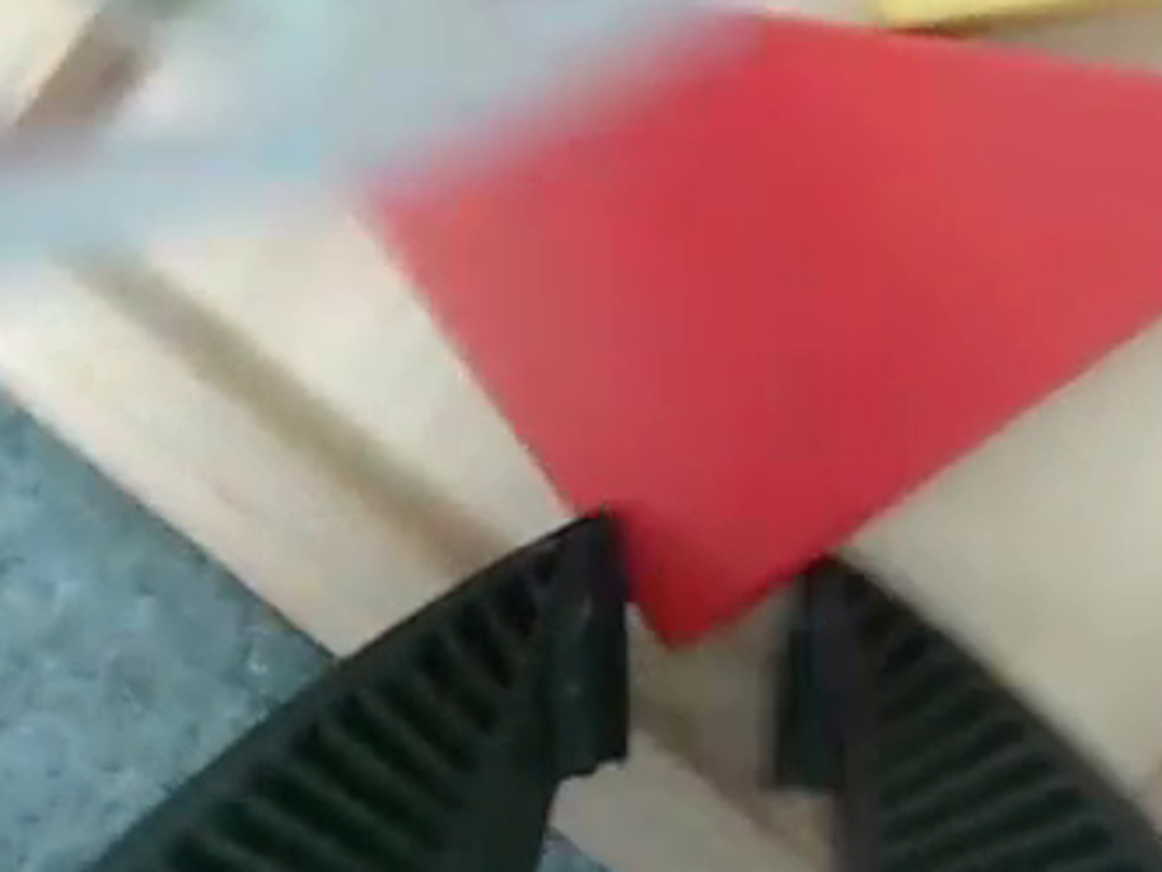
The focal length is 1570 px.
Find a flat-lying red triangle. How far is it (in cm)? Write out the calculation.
Pixel: (785, 267)
Endpoints: (788, 23), (1040, 393)
Size in the image = sqrt((1040 - 788)**2 + (393 - 23)**2) = 448 px
Real size ~ 3.3 cm
Distance from the camera = focal length * real size / size in the image = 1570 * 3.3 / 448 = 11.6 cm
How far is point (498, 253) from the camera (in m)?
0.122
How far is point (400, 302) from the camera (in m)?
0.127
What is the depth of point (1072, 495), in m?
0.124
